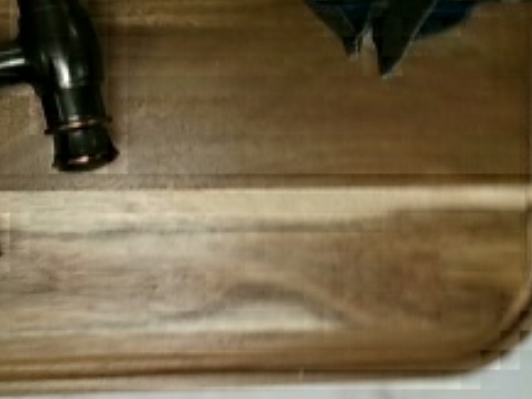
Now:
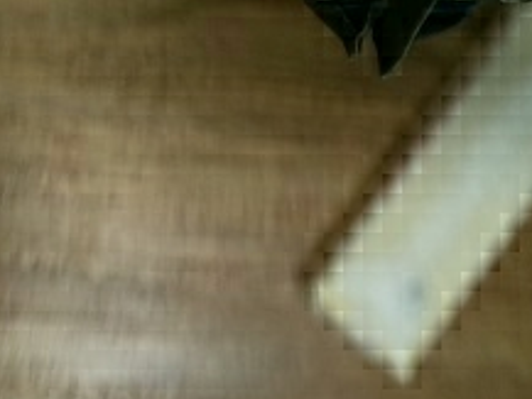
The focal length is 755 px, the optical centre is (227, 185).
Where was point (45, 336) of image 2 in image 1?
[171, 78]
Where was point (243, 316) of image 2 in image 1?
[298, 50]
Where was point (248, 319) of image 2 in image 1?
[301, 52]
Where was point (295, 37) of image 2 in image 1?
out of view
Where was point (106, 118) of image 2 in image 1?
out of view
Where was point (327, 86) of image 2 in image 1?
out of view
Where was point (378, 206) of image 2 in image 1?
out of view
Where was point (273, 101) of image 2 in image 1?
out of view
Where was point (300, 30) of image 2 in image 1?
out of view
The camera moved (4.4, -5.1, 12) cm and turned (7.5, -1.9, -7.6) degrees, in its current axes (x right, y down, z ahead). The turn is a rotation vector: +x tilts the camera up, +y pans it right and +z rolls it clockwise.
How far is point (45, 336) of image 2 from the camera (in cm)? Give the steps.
Match in image 1: (171, 78)
Lens distortion: small
With the camera's turn undone = (171, 78) rotated by (-7.5, 1.9, 7.6) degrees = (204, 173)
Shift in y = 173 − 336 = -163 px
Pixels from centre = 173 − 185 = -12 px
Depth = (focal length × move down − pixels from centre × move ahead) / shift = (755 × (-5.1) − (-12) × 12) / (-163) = (-3850.5 − (-144)) / (-163) = -3706.5 / (-163) = 22.7 cm
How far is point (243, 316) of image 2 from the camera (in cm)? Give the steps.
Match in image 1: (298, 50)
Lens distortion: small
With the camera's turn undone = (298, 50) rotated by (-7.5, 1.9, 7.6) degrees = (333, 162)
Shift in y = 162 − 316 = -154 px
Pixels from centre = 162 − 185 = -23 px
Depth = (focal length × move down − pixels from centre × move ahead) / shift = (755 × (-5.1) − (-23) × 12) / (-154) = (-3850.5 − (-276)) / (-154) = -3574.5 / (-154) = 23.2 cm
